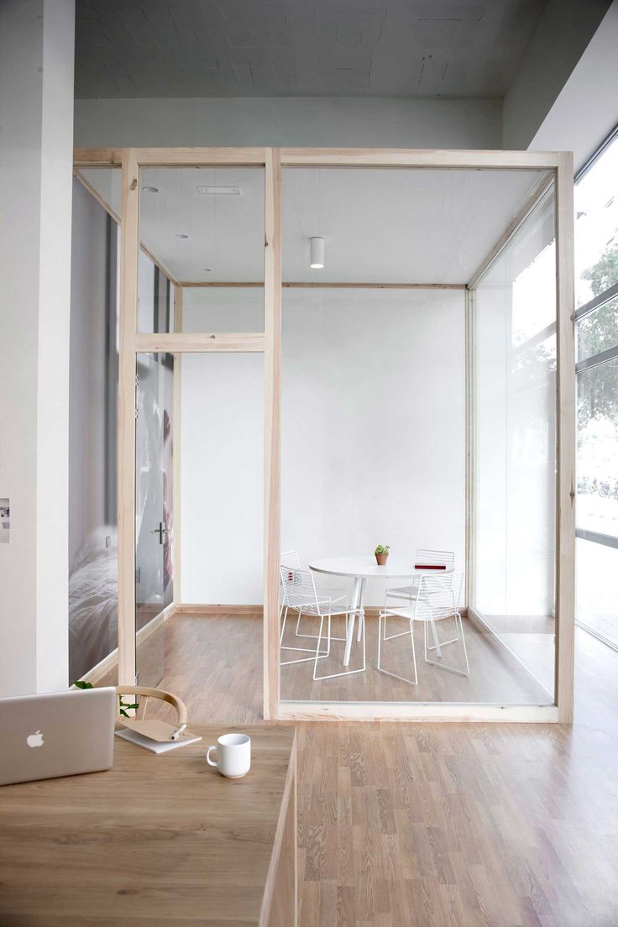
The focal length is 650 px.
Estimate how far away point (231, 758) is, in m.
1.533
